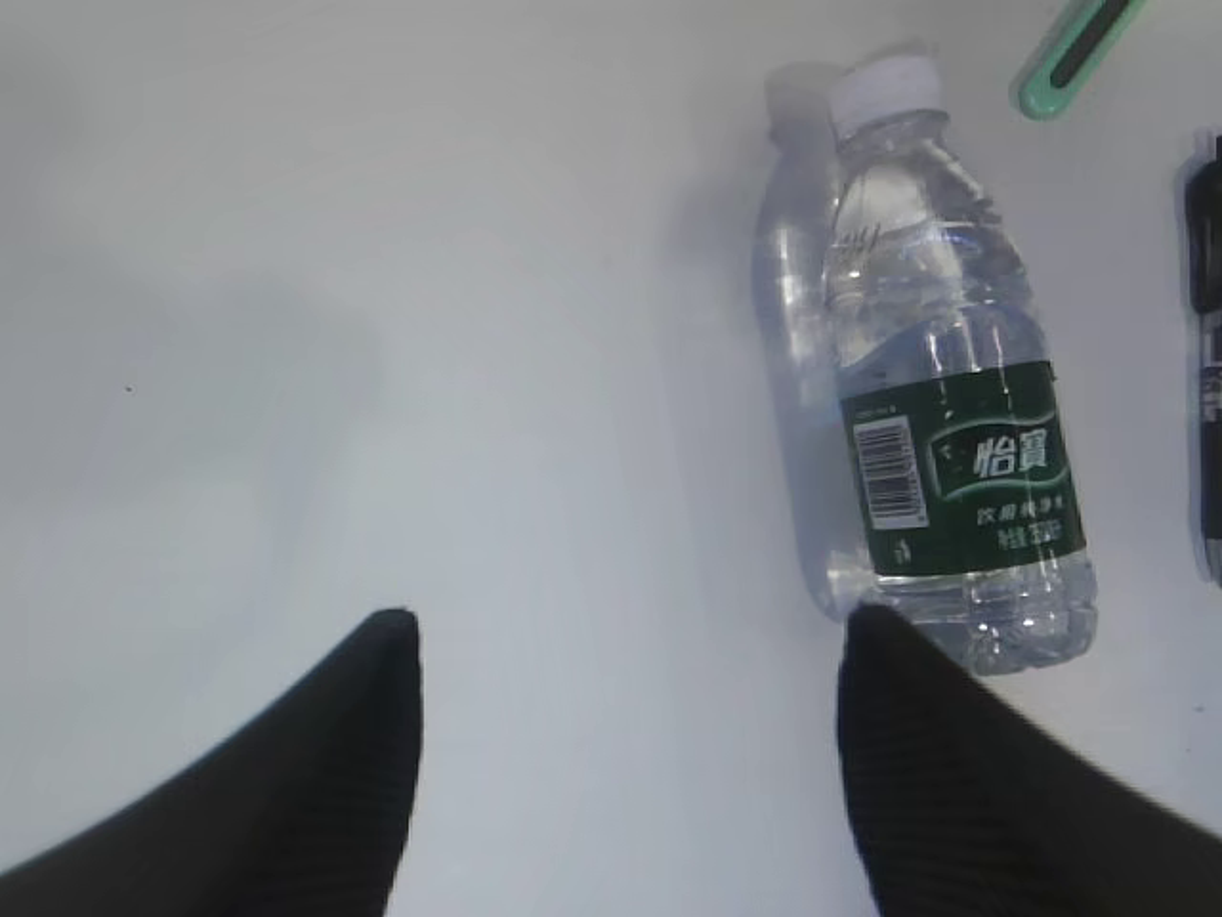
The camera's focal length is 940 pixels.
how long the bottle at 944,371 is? 177 mm
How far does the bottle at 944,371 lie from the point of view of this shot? 259 mm
